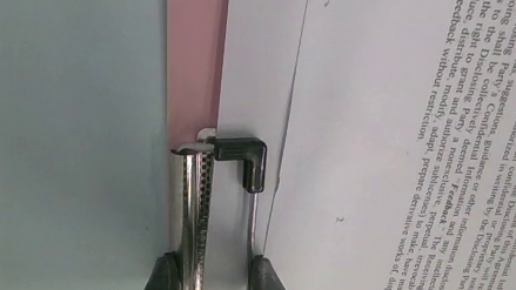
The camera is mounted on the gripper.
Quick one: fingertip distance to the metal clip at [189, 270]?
10 millimeters
